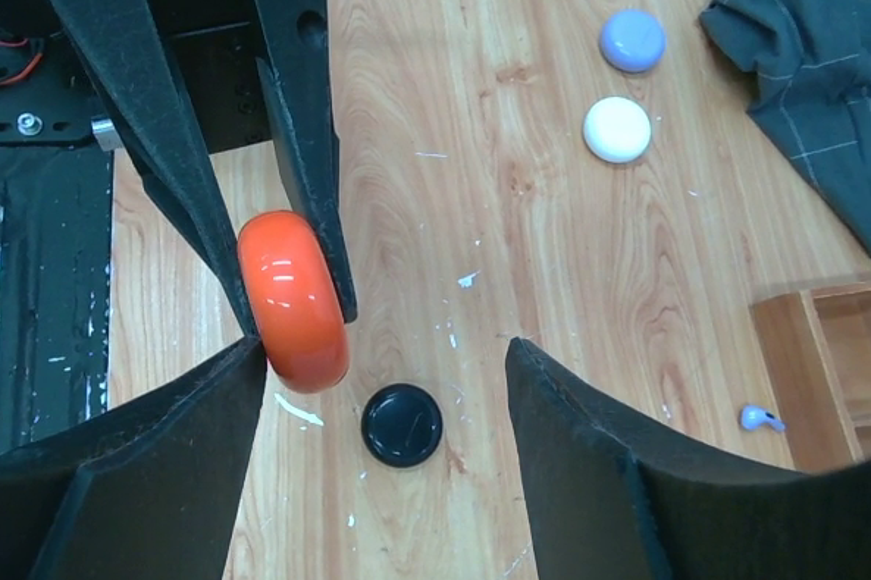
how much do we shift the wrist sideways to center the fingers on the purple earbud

right 9.5 in

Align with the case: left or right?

left

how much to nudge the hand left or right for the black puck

right 0.1 in

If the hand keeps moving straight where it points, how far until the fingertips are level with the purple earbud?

3.6 in

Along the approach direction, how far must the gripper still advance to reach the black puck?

2.8 in

